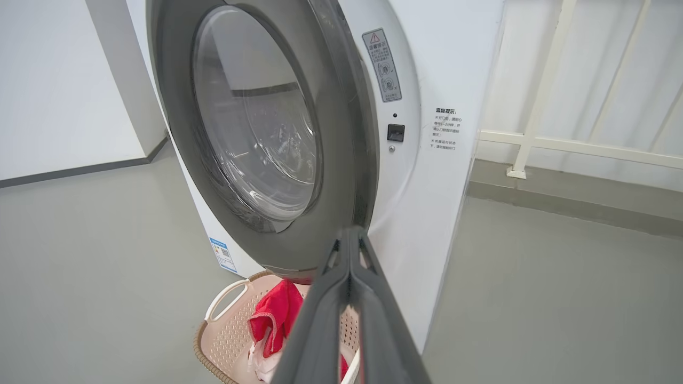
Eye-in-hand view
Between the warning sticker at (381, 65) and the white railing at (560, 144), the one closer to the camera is the warning sticker.
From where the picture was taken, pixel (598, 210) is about 92.5 cm away.
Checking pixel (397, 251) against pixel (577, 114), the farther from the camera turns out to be pixel (577, 114).
